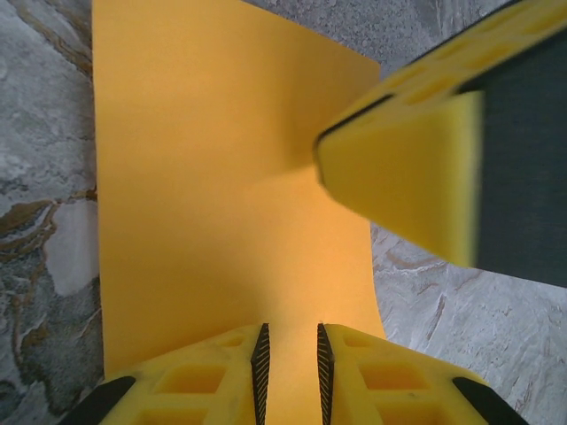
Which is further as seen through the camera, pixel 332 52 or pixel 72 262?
pixel 332 52

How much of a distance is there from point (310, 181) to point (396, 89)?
3.6cm

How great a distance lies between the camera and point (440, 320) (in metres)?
0.17

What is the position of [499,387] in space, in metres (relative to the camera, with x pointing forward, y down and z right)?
(0.208, 0.106, 0.128)

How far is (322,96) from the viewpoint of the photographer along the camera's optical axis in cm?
11.0

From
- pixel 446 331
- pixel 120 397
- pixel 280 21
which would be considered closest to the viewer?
pixel 120 397

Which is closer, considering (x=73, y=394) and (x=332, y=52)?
(x=73, y=394)

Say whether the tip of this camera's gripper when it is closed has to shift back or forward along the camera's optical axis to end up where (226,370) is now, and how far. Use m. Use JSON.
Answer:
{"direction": "back", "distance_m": 0.026}

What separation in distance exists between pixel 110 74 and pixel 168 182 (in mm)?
25

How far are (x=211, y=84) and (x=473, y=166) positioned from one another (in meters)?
0.06

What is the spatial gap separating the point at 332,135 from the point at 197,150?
32 mm

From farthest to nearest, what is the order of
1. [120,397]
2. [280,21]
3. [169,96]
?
[280,21], [169,96], [120,397]

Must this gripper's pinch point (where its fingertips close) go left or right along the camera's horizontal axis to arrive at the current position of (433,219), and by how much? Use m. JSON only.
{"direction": "right", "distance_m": 0.027}

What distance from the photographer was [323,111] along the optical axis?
11.1cm

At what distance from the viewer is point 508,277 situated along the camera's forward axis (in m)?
0.22

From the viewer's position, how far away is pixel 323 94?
0.362ft

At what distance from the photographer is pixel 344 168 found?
8.1cm

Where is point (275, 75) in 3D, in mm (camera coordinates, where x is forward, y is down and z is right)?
(97, -39, -4)

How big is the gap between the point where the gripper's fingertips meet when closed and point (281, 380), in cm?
1.6

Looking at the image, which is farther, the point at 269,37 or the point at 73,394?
the point at 269,37

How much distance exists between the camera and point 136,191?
0.07m

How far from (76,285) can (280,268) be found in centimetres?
5.0

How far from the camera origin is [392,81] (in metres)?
0.09

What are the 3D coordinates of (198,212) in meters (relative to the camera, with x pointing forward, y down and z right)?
(0.083, 0.000, -0.021)

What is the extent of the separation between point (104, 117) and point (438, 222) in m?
0.07

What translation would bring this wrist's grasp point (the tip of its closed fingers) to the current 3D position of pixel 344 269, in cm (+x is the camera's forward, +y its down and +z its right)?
(2.4, -1.6, 1.8)

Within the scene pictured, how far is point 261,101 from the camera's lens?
0.310ft
